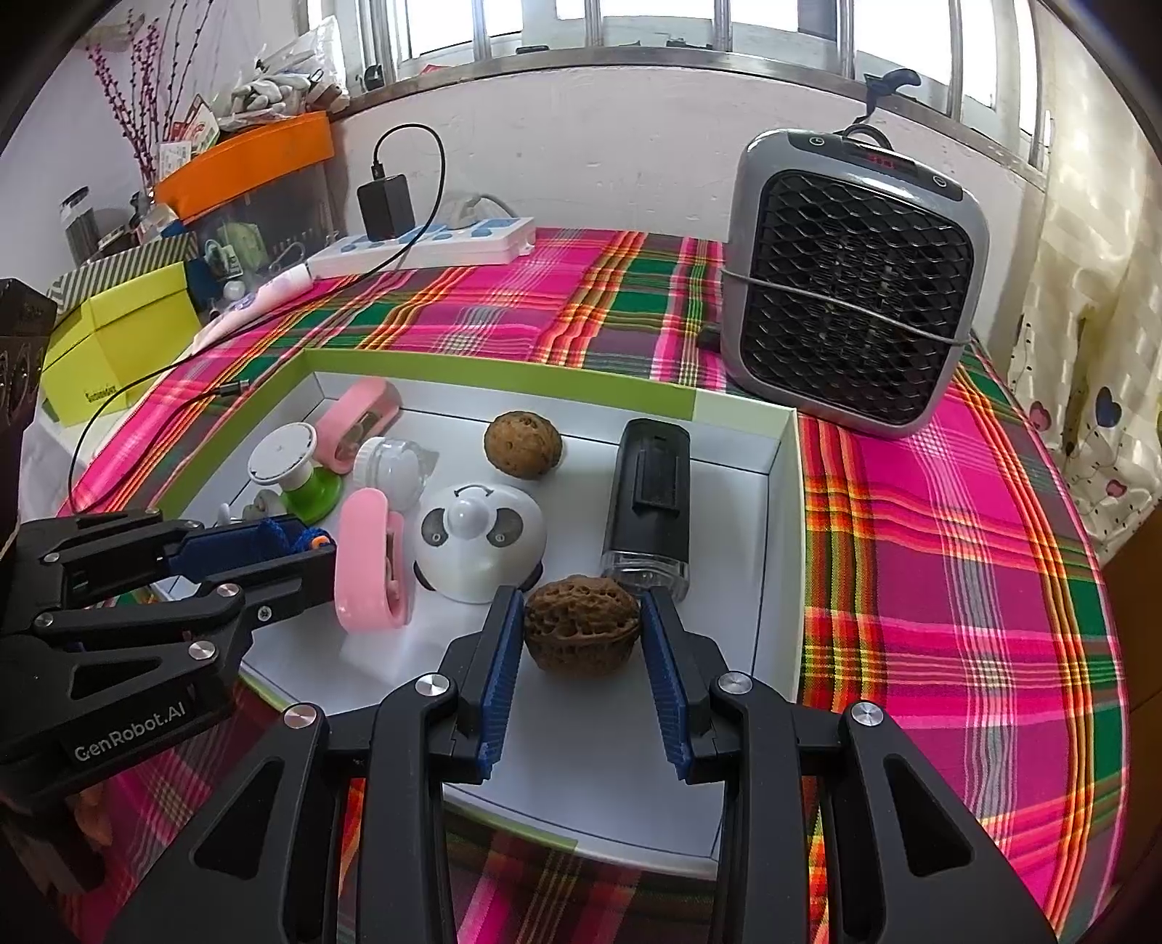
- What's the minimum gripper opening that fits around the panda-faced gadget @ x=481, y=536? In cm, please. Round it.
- around 4cm
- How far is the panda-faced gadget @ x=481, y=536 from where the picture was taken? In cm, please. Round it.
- around 13cm
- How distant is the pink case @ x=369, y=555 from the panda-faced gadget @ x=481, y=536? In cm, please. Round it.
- around 4cm
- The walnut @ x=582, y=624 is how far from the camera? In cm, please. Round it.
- around 11cm
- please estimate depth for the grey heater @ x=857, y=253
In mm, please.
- around 131mm
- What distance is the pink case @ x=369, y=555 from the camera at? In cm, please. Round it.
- around 13cm
